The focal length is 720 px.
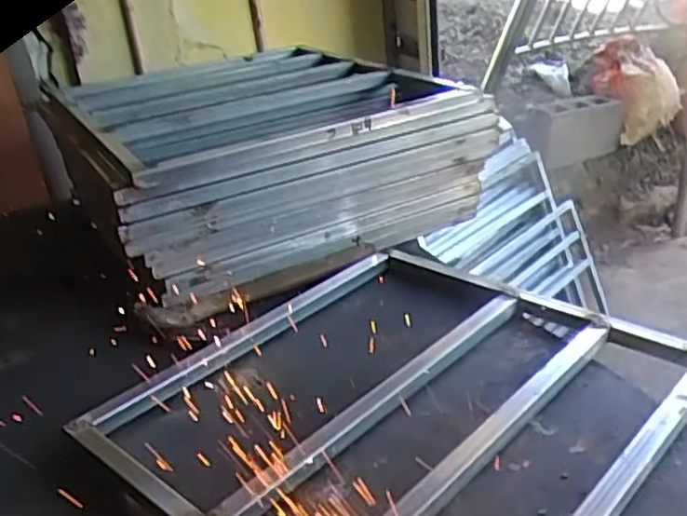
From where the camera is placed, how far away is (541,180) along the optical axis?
210.1cm

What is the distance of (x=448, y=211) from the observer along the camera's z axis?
1074 millimetres

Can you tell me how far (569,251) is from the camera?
2121mm

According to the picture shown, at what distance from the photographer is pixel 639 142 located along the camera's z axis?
2.695 metres

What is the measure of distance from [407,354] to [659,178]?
222.9 cm

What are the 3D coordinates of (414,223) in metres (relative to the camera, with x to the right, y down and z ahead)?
(0.103, -0.051, 1.042)

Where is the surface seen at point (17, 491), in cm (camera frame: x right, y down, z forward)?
(-28.7, 20.5, 63.1)

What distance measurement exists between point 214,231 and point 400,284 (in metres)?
0.241

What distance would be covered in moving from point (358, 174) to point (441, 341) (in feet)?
0.919

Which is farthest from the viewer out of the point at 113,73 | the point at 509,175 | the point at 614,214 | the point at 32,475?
the point at 614,214

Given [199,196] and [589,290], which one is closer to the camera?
[199,196]

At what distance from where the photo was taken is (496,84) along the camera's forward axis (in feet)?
8.742

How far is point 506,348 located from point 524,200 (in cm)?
133.2

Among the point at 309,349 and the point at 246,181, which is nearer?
the point at 309,349

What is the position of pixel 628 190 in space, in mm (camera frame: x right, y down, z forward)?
(1039, -246, 2614)

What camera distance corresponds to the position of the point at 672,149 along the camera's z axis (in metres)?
2.699

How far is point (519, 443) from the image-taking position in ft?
2.159

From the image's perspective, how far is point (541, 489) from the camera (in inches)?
23.65

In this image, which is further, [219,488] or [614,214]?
[614,214]

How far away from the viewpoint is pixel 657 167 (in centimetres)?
267.7

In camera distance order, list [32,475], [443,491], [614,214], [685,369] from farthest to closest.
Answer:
[614,214] → [685,369] → [32,475] → [443,491]

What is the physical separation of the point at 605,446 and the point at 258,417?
0.317 metres

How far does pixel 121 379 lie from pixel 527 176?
1.534 metres
